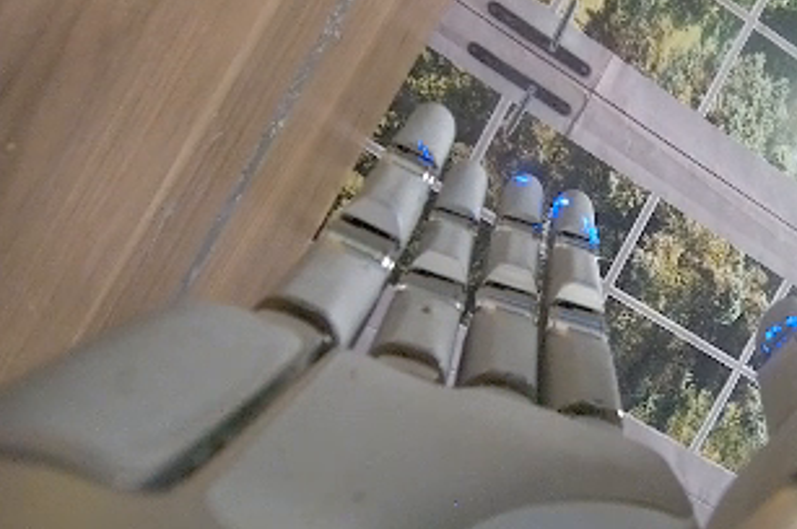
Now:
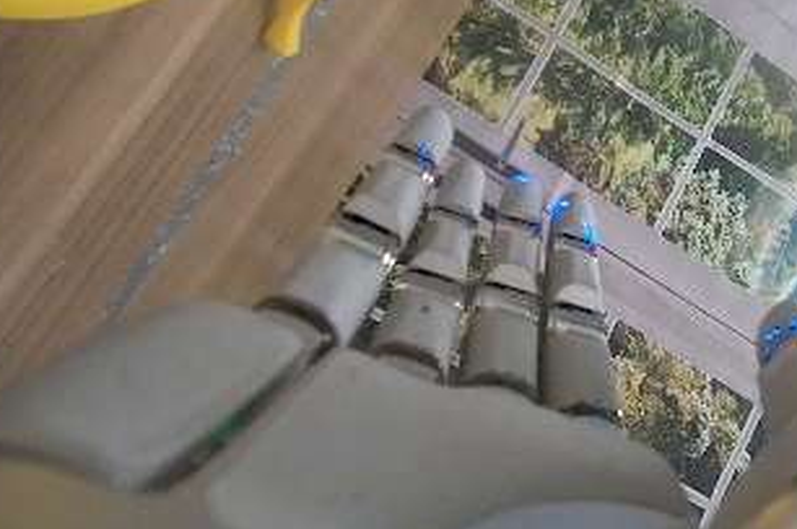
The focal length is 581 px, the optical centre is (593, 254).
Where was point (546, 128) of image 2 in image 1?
[596, 9]
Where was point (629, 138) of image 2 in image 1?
[677, 20]
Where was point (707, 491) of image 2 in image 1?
[735, 354]
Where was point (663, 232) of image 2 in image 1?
[706, 115]
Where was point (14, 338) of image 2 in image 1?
[187, 195]
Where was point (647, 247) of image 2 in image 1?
[690, 129]
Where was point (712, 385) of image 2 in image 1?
[745, 260]
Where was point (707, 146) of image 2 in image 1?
[754, 29]
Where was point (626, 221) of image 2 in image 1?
[672, 104]
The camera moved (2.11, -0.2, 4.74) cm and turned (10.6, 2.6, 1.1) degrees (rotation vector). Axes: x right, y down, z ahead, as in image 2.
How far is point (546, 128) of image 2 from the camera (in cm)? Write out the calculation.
In image 1: (596, 9)
Lens distortion: small, but non-square pixels can throw off triangulation
Depth by eye ≈ 63.4 cm
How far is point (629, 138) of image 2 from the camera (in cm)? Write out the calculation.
In image 1: (677, 20)
Lens distortion: small, but non-square pixels can throw off triangulation
Depth by eye ≈ 65.1 cm
